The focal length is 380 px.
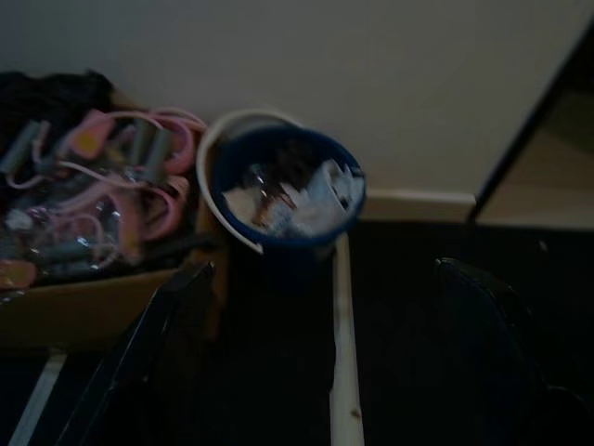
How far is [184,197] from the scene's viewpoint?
648mm

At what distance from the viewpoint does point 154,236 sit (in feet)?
1.978

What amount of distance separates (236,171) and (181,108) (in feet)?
0.584

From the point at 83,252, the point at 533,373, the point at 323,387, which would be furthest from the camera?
the point at 323,387

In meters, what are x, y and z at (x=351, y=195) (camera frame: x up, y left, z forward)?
(0.044, -0.098, 0.694)

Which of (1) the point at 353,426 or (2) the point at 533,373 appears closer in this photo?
(2) the point at 533,373

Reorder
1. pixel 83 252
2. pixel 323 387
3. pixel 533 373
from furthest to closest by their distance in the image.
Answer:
pixel 323 387 > pixel 83 252 > pixel 533 373

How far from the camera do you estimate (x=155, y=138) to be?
0.636 metres

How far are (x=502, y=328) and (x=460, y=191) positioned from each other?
91.9 centimetres

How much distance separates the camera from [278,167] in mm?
731

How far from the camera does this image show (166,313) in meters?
0.078

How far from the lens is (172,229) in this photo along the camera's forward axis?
621 mm

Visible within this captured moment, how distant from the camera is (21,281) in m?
0.531

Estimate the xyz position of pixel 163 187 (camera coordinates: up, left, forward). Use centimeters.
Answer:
(5.3, 22.2, 62.6)

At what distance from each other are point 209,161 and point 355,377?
50.6 centimetres

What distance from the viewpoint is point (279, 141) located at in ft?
2.493

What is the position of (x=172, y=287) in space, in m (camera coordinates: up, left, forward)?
(-0.016, 0.029, 0.086)

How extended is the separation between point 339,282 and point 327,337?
13.2 centimetres

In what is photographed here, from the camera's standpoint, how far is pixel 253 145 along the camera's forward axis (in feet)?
2.472

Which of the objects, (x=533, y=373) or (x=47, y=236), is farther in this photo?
(x=47, y=236)

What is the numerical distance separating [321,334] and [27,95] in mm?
716

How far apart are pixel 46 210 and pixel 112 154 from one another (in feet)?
0.439
